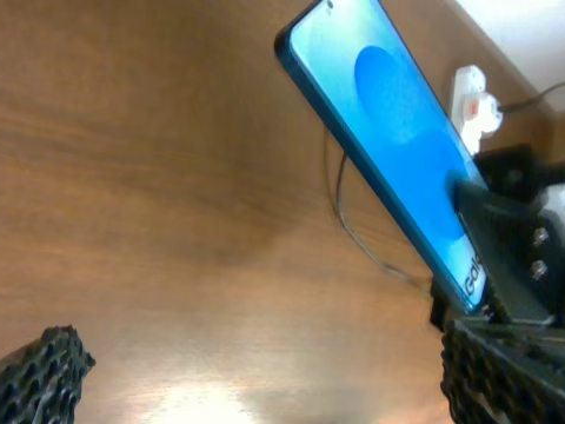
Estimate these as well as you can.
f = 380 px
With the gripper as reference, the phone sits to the right.
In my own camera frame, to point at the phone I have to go up.
